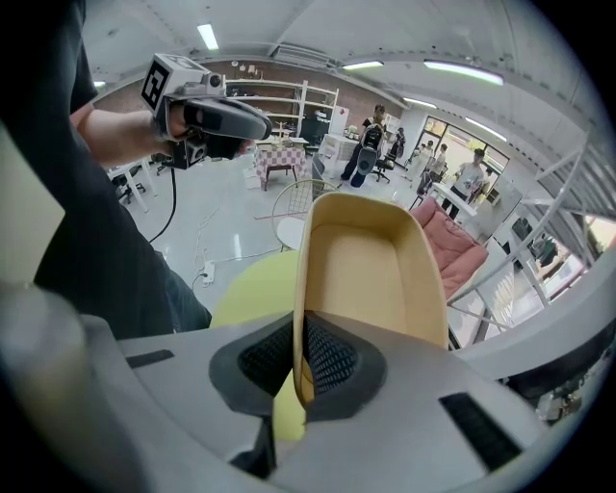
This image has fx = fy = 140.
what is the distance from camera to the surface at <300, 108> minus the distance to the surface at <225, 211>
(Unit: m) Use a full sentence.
The depth of the surface at <300, 108> exceeds that of the surface at <225, 211> by 1.5 meters.
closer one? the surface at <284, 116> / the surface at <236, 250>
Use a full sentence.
Between the surface at <284, 116> and the surface at <236, 250>, the one that comes first in depth is the surface at <236, 250>.
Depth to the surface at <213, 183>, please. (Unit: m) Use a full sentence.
From the viewpoint of this photo, the surface at <213, 183> is 2.3 meters away.
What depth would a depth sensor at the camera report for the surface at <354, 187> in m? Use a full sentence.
The camera is separated from the surface at <354, 187> by 2.9 meters.
